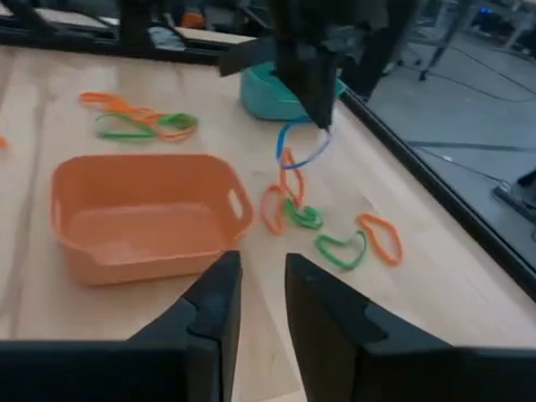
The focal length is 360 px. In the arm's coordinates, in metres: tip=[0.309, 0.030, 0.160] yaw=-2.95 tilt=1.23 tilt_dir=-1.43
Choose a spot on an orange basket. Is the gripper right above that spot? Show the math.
Orange basket: at (147, 218)
Where the gripper would land: below the picture
Offset right in the picture: about -0.067 m
Offset up in the picture: about 0.182 m
Picture right, in the arm's axes = (cos(yaw), sin(yaw)) = (cos(-2.95), sin(-2.95)) = (-0.982, -0.190)
Picture up, in the arm's axes = (-sin(yaw), cos(yaw)) = (0.190, -0.982)
Move = offset right * picture right + offset up * picture up = -0.067 * (-0.982, -0.190) + 0.182 * (0.190, -0.982) = (0.100, -0.166) m
Goal = tip + move = (0.309, 0.030) + (0.100, -0.166) = (0.409, -0.136) m
Length of the move = sqrt(0.100^2 + (-0.166)^2) = 0.194 m
Lined up (within 0.02 m)? 0.194 >= 0.02, so no
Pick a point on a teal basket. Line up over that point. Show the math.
Teal basket: at (269, 101)
Where the gripper would land: below the picture
Offset right in the picture: about 0.065 m
Offset up in the picture: about 0.420 m
Picture right, in the arm's axes = (cos(yaw), sin(yaw)) = (cos(-2.95), sin(-2.95)) = (-0.982, -0.190)
Picture up, in the arm's axes = (-sin(yaw), cos(yaw)) = (0.190, -0.982)
Move = offset right * picture right + offset up * picture up = 0.065 * (-0.982, -0.190) + 0.420 * (0.190, -0.982) = (0.016, -0.425) m
Goal = tip + move = (0.309, 0.030) + (0.016, -0.425) = (0.325, -0.395) m
Length of the move = sqrt(0.016^2 + (-0.425)^2) = 0.425 m
Lined up before the move (within 0.02 m)? 0.425 >= 0.02, so no
